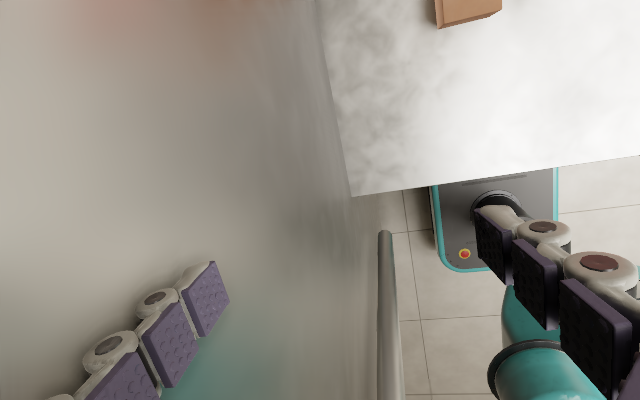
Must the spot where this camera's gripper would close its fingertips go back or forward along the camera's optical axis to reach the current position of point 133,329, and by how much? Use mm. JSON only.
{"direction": "back", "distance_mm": 27}

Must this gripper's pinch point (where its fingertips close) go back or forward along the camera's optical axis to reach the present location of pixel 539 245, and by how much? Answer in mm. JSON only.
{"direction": "back", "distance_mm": 46}

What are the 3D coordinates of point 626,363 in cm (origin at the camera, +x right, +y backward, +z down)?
(6.5, -7.1, 3.5)

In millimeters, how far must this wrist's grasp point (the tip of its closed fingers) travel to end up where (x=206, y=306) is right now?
59

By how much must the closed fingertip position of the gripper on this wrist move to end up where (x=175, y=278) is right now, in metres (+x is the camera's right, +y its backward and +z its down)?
(-0.072, 0.001, 0.009)

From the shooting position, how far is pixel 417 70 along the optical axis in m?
0.649

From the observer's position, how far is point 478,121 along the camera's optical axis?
661mm

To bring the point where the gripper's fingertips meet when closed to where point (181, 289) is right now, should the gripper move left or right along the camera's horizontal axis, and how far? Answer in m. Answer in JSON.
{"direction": "left", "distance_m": 0.062}

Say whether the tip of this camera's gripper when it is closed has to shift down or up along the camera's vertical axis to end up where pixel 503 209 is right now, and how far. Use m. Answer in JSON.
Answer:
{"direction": "up", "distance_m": 0.022}

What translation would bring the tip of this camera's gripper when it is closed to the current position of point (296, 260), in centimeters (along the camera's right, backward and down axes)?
(-3.0, -16.4, 3.1)

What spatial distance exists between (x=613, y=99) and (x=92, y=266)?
81.7 centimetres

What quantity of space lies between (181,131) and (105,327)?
94mm

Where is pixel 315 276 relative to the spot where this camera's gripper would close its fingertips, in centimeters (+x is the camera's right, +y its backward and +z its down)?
(-1.3, -22.0, 5.8)

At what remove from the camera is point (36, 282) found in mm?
92

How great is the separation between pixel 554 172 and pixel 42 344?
5.088ft

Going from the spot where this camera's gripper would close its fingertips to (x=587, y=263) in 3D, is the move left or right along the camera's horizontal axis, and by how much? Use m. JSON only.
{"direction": "right", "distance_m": 0.061}

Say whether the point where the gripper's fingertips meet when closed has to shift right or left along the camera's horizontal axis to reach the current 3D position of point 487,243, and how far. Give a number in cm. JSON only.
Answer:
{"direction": "right", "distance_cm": 5.5}

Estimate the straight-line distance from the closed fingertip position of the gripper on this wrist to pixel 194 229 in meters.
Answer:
0.073

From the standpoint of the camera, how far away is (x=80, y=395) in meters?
0.089

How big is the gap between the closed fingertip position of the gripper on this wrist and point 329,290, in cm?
28.8
